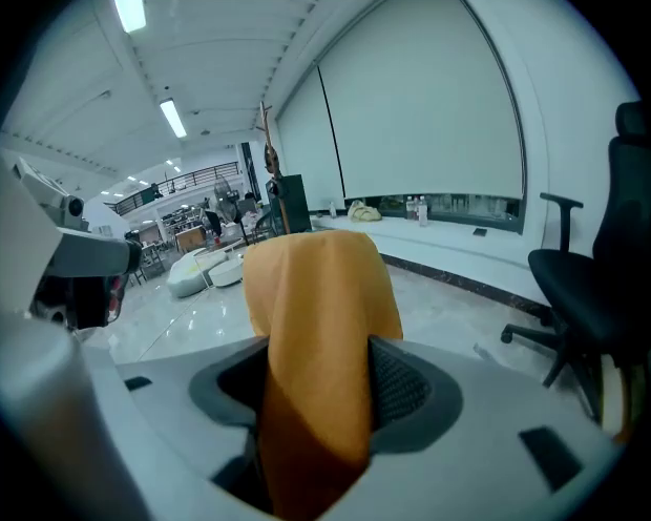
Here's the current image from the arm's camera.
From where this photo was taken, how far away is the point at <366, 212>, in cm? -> 146.9 centimeters
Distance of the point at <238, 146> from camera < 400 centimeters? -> no
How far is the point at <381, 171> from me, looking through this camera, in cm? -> 130.6 centimeters
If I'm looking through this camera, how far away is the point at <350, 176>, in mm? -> 1661 millimeters
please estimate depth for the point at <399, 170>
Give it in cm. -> 115.7 centimeters
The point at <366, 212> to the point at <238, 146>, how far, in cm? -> 740.3 centimeters
